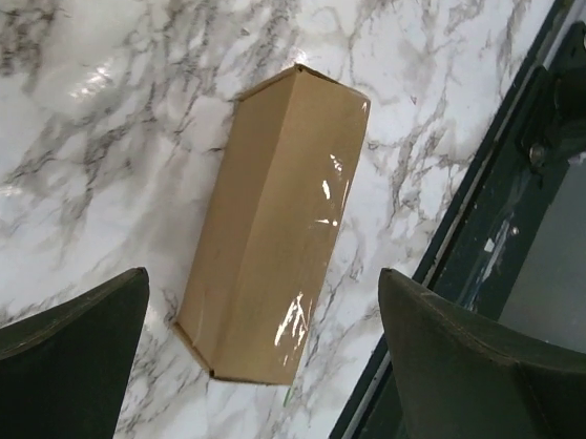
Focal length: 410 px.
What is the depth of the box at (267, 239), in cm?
23.1
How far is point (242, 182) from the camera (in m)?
0.258
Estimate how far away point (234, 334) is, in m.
0.226
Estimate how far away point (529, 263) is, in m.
0.523
